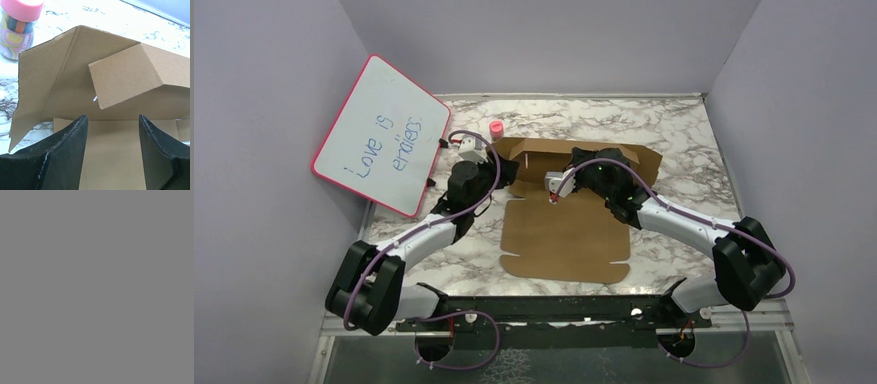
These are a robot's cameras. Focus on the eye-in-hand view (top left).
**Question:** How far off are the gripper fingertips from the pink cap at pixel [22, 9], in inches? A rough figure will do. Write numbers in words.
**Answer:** Six inches.

